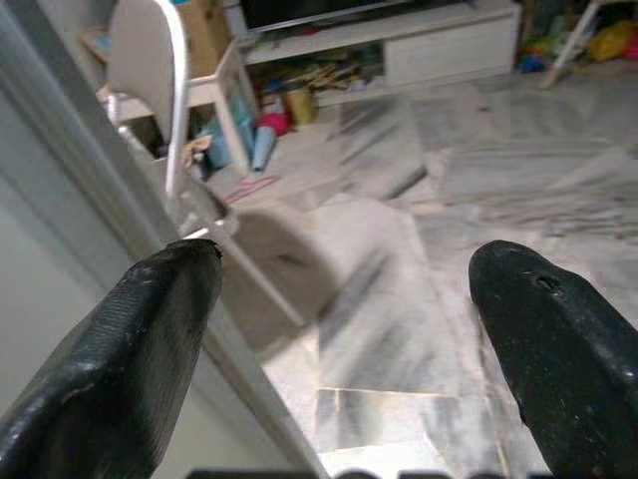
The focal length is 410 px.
- depth check: point column 580, row 280 vs point column 393, row 255, which is farther
Use a full sentence.
- For point column 580, row 280 versus point column 393, row 255, the deeper object is point column 393, row 255.
- What's the depth to point column 378, row 273? Use a full sentence.
- The range from the camera to point column 378, row 273 is 1079 millimetres.
- Point column 484, row 222 vs point column 330, row 436, which is nearer the lens? Use a full sentence.
- Looking at point column 484, row 222 and point column 330, row 436, what sits nearer the lens is point column 330, row 436.
